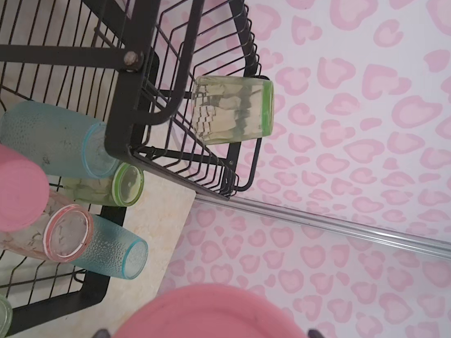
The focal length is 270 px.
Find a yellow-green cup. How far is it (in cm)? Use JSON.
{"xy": [230, 109], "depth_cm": 32.5}
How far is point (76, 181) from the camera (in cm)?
38.6
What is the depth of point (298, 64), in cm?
49.3
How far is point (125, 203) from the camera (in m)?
0.39
